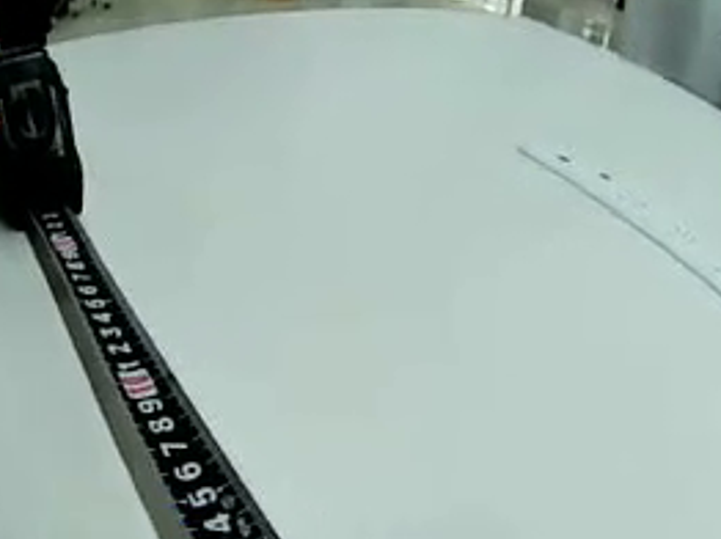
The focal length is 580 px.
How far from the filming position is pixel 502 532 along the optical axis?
0.169m

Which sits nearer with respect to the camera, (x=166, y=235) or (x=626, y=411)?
(x=626, y=411)

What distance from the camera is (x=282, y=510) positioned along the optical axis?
16.3cm

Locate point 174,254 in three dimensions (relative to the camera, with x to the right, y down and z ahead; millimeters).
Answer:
(-84, -8, 257)

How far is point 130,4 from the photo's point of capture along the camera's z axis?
3897 mm

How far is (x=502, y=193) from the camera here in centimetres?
35.1

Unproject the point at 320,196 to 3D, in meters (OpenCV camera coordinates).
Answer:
(-0.021, -0.039, 0.315)

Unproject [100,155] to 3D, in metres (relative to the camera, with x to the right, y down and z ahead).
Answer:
(-0.158, -0.075, 0.333)

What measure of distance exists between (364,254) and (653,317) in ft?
0.509

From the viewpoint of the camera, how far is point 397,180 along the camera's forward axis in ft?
1.127

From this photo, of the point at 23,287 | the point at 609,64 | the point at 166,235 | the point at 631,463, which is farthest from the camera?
the point at 609,64

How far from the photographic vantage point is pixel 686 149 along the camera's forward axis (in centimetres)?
51.5

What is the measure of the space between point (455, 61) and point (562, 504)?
0.509m

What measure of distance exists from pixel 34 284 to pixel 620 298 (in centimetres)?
28.5

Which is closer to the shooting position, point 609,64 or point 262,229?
point 262,229

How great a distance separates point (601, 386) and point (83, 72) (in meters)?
0.483

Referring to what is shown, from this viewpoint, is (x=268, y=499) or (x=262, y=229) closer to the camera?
(x=268, y=499)

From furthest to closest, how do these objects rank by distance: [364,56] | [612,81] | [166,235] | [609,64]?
1. [609,64]
2. [612,81]
3. [364,56]
4. [166,235]

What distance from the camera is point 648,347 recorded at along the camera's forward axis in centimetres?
25.7

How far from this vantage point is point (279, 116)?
403mm

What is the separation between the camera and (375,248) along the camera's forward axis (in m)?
0.281

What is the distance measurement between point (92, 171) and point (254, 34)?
13.93 inches

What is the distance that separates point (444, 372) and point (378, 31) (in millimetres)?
551
